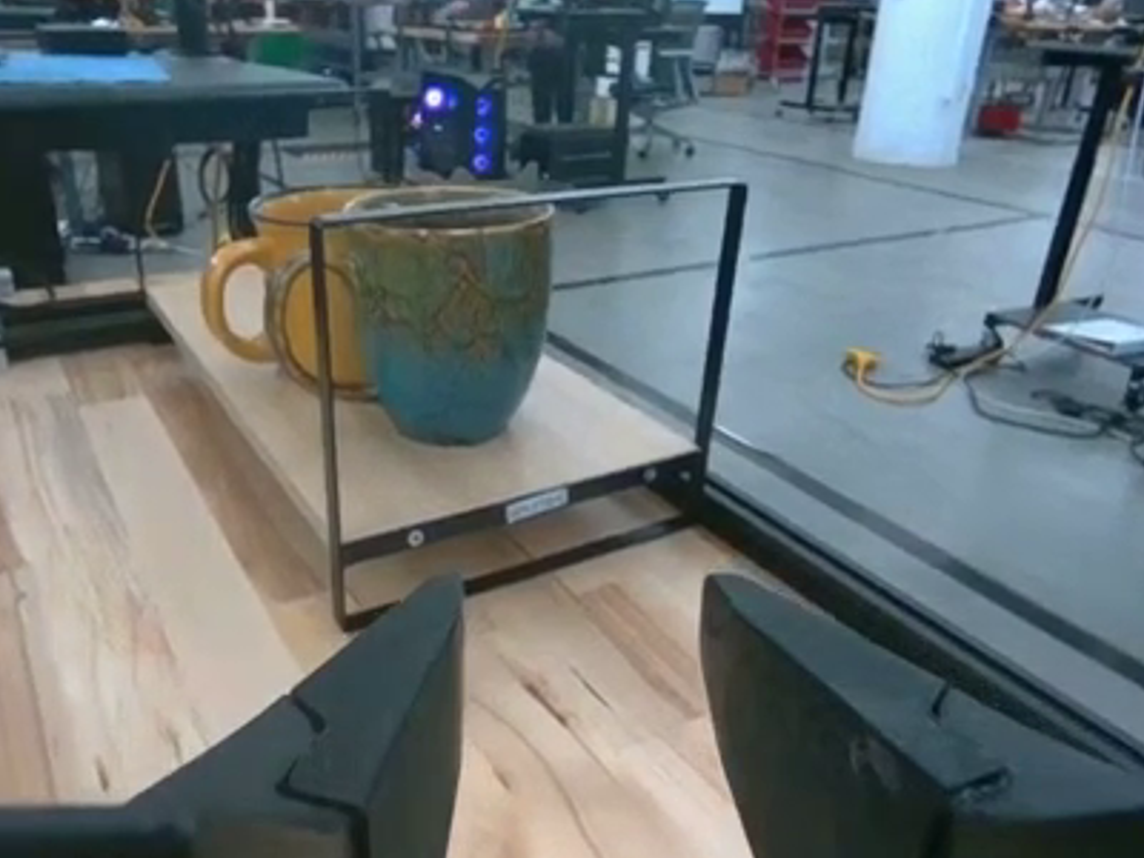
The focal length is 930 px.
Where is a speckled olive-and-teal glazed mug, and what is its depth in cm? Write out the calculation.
Pixel: (450, 270)
Edge pixels: (360, 334), (545, 321)
Span in the image = √((545 - 360)² + (334 - 321)²) = 185 px
Physical span ≈ 9.0 cm
Distance from the camera = focal length × physical span / span in the image = 930 × 9.0 / 185 = 45.2 cm
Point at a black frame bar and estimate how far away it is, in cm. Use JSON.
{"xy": [673, 476], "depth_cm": 50.6}
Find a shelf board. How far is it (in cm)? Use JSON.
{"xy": [579, 439], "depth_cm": 49.0}
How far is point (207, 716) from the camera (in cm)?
36.2
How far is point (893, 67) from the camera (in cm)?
529.3
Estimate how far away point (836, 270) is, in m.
4.129
